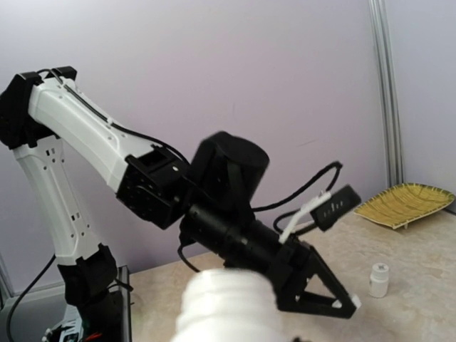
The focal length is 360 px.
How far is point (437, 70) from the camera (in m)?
0.719
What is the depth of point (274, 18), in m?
0.779
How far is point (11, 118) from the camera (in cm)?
44.3
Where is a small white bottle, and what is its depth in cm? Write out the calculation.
Location: (379, 281)
Edges: (369, 280), (388, 281)
Size in pixels = sqrt((388 - 369)^2 + (281 - 280)^2) = 19 px
Actual size: about 2.9 cm
Depth = focal length * actual size / size in pixels = 360 * 2.9 / 19 = 54.9 cm
